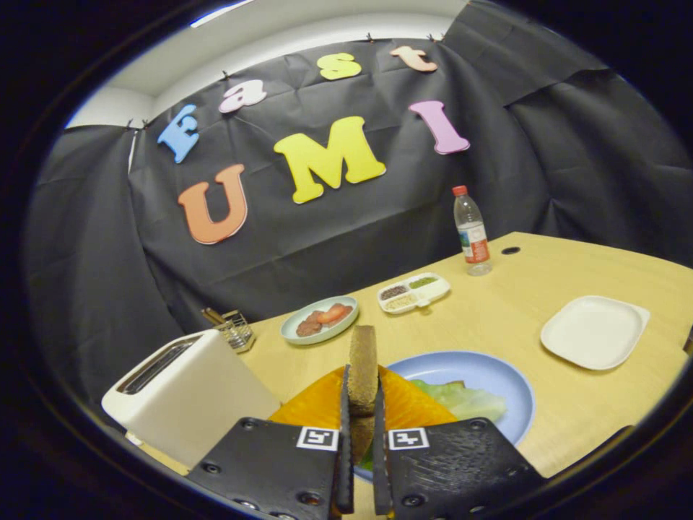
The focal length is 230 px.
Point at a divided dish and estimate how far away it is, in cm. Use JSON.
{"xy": [413, 292], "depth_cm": 53.3}
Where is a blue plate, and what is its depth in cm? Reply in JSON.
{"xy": [480, 367], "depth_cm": 22.0}
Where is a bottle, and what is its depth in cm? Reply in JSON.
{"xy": [471, 231], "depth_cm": 49.0}
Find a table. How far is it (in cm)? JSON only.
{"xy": [523, 303], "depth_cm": 34.4}
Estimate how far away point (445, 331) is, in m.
0.352
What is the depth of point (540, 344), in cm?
22.8
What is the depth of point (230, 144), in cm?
69.5
